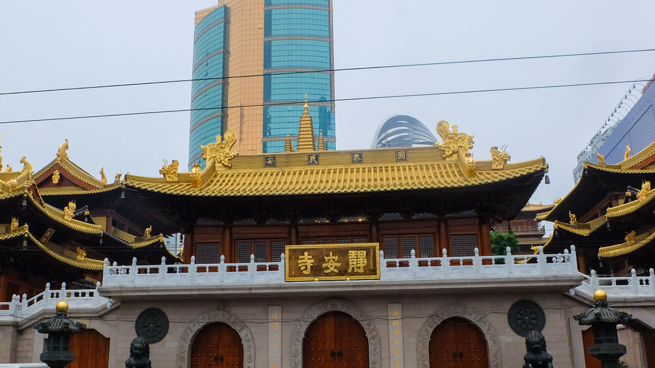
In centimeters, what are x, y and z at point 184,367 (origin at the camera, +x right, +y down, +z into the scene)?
(-493, 632, 2198)

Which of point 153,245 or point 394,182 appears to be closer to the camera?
point 394,182

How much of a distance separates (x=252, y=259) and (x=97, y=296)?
6301 mm

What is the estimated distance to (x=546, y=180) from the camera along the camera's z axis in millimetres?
24326

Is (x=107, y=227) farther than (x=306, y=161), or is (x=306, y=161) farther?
(x=107, y=227)

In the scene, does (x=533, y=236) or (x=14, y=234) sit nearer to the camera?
(x=14, y=234)

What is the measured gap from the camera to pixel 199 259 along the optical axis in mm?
25620

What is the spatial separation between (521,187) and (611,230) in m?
10.6

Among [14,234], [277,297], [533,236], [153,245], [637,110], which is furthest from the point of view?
[637,110]

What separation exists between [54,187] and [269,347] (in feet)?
73.5

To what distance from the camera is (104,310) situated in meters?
22.9

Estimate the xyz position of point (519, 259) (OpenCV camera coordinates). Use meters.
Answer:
(7.36, 2.93, 25.48)

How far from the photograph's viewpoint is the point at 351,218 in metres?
25.5

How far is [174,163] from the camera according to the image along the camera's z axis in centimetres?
2551

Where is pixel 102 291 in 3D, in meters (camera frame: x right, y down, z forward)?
(-7.75, 3.70, 21.83)

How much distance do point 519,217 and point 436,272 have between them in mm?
39559

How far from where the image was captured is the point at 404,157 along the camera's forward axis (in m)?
27.8

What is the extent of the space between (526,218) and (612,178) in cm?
2642

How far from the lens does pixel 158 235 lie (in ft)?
120

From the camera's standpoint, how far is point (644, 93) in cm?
6897

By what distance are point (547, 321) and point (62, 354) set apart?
15068 millimetres

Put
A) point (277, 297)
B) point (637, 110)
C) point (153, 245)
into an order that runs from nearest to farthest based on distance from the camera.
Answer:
point (277, 297), point (153, 245), point (637, 110)

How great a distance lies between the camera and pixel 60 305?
16816 millimetres
